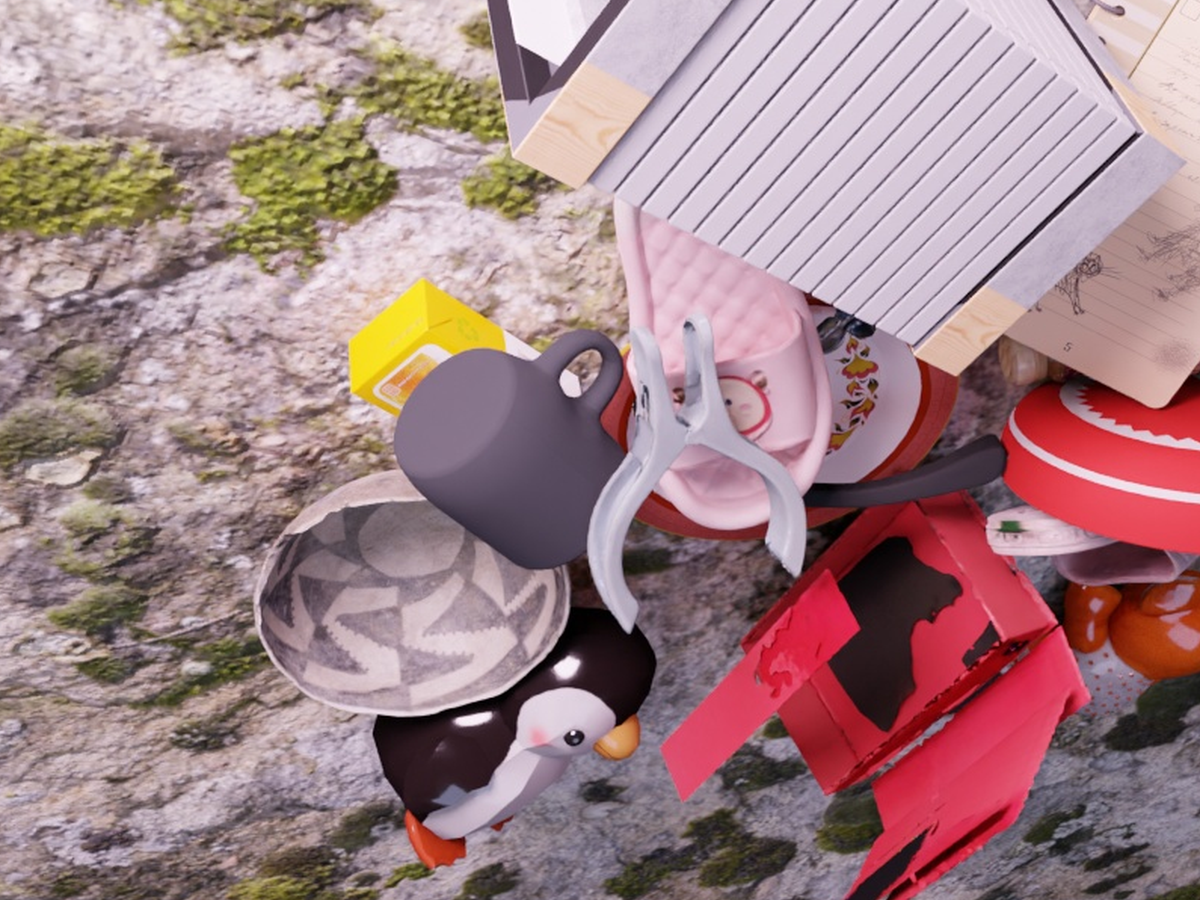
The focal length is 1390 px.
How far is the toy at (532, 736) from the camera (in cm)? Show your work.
Edges: (399, 799), (656, 655)
Real size parallel to the image plane ≈ 19.4 cm
Size in pixels = √((656 − 399)² + (799 − 655)²) = 295 px
Depth = focal length × real size ÷ size in pixels = 1390 × 19.4 ÷ 295 = 91.4 cm
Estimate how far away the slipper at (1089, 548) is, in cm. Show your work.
Edges: (986, 519), (1179, 575)
Real size parallel to the image plane ≈ 13.0 cm
Size in pixels = √((1179 − 986)² + (575 − 519)²) = 201 px
Depth = focal length × real size ÷ size in pixels = 1390 × 13.0 ÷ 201 = 89.9 cm
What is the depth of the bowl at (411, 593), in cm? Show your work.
Edges: (253, 593), (570, 593)
Real size parallel to the image plane ≈ 18.8 cm
Size in pixels = 570 − 253 = 317 px
Depth = focal length × real size ÷ size in pixels = 1390 × 18.8 ÷ 317 = 82.4 cm
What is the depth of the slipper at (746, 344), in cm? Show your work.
Edges: (665, 220), (715, 530)
Real size parallel to the image plane ≈ 16.4 cm
Size in pixels = √((715 − 665)² + (530 − 220)²) = 314 px
Depth = focal length × real size ÷ size in pixels = 1390 × 16.4 ÷ 314 = 72.6 cm
